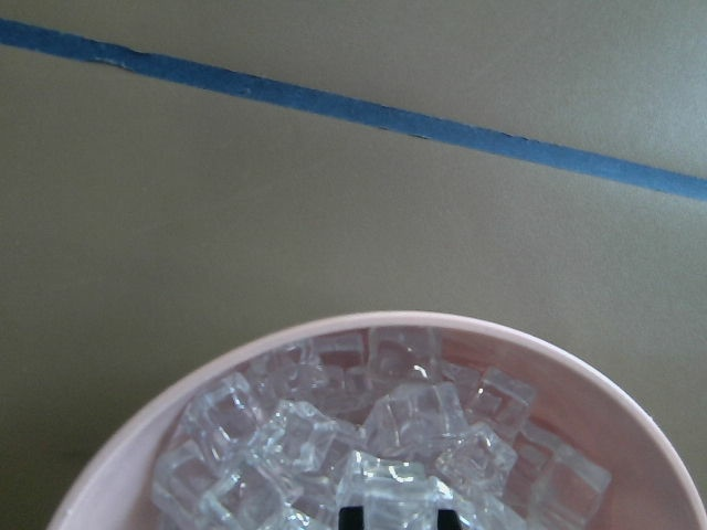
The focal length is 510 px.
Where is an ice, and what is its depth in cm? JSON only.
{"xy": [502, 402], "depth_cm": 19.2}
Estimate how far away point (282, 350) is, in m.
0.177
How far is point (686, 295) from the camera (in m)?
0.250
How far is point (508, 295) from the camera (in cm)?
24.1
